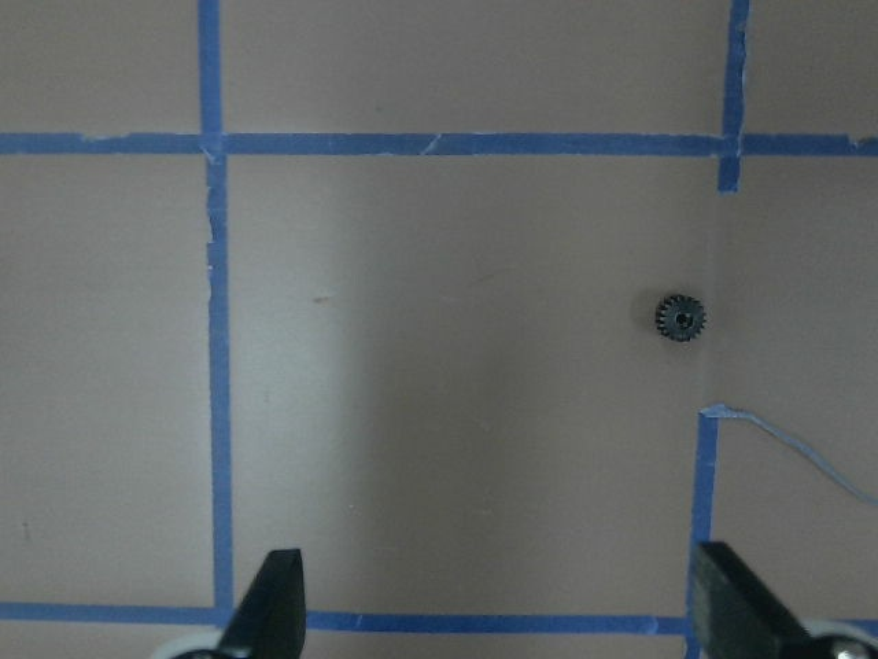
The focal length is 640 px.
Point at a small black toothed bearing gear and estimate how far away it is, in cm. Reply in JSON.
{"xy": [681, 319], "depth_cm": 30.2}
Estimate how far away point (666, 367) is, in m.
0.31
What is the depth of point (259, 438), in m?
0.32
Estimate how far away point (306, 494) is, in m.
0.32
